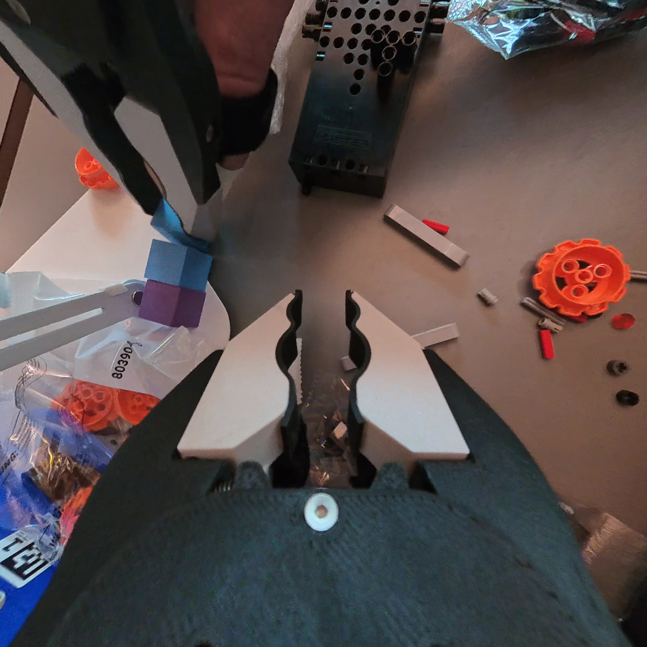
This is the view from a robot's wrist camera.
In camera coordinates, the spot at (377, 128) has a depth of 6 in.
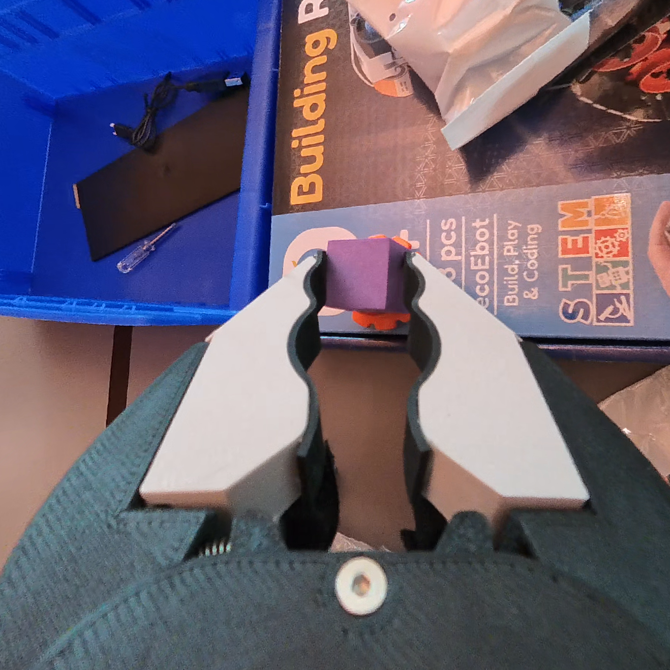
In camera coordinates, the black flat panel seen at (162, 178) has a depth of 12 in.
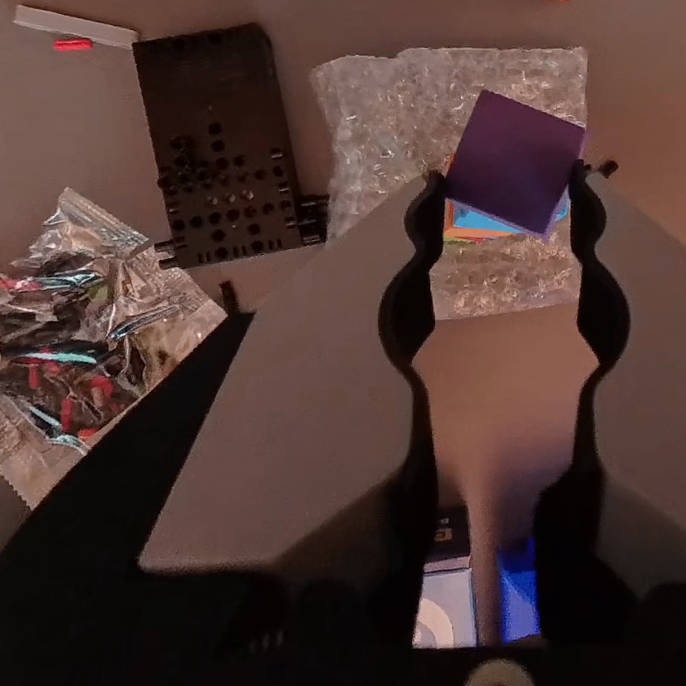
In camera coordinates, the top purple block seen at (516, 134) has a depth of 5 in.
